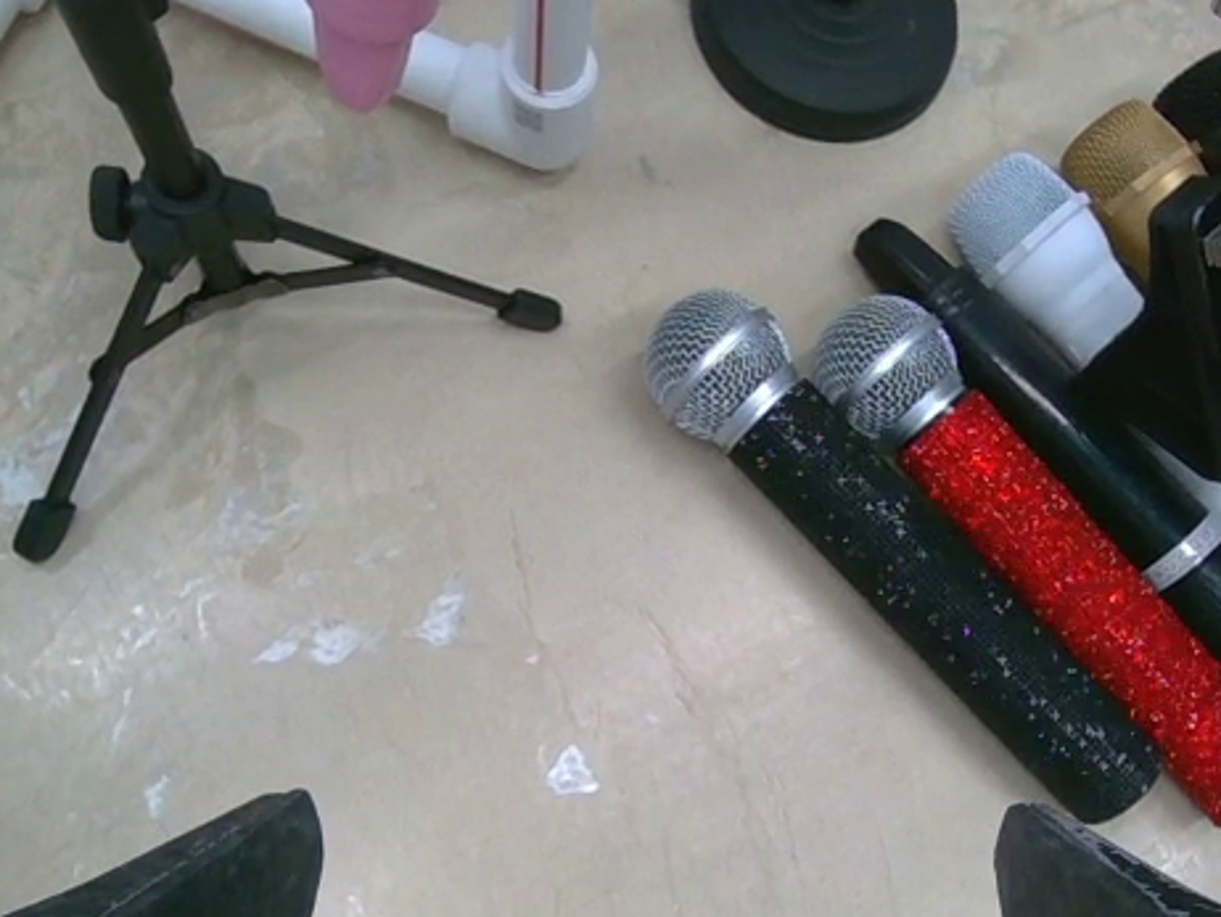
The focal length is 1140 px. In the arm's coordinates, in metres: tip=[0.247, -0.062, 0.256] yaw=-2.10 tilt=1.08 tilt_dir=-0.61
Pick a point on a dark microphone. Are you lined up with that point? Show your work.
Dark microphone: pixel (733, 395)
Where the gripper would land if lowered vertically: (571, 874)
Gap right in the image ≈ 0.045 m
Gap up in the image ≈ 0.156 m
Image right, in the arm's axes = (cos(yaw), sin(yaw)) = (cos(-2.10), sin(-2.10)) = (-0.505, -0.863)
Image up, in the arm's axes = (-sin(yaw), cos(yaw)) = (0.863, -0.505)
Move = gap right * image right + gap up * image up = 0.045 * (-0.505, -0.863) + 0.156 * (0.863, -0.505) = (0.112, -0.118) m
Target = tip + move = (0.247, -0.062) + (0.112, -0.118) = (0.359, -0.180) m
Distance to move = sqrt(0.112^2 + (-0.118)^2) = 0.163 m
Lined up (within 0.02 m)? 0.163 >= 0.02, so no
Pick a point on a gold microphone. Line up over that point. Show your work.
Gold microphone: pixel (1129, 162)
Where the gripper would land if lowered vertically: (571, 874)
Gap right in the image ≈ 0.198 m
Gap up in the image ≈ 0.265 m
Image right, in the arm's axes = (cos(yaw), sin(yaw)) = (cos(-2.10), sin(-2.10)) = (-0.505, -0.863)
Image up, in the arm's axes = (-sin(yaw), cos(yaw)) = (0.863, -0.505)
Move = gap right * image right + gap up * image up = 0.198 * (-0.505, -0.863) + 0.265 * (0.863, -0.505) = (0.129, -0.305) m
Target = tip + move = (0.247, -0.062) + (0.129, -0.305) = (0.376, -0.367) m
Distance to move = sqrt(0.129^2 + (-0.305)^2) = 0.331 m
Lined up to begin with (within 0.02 m)? 0.331 >= 0.02, so no
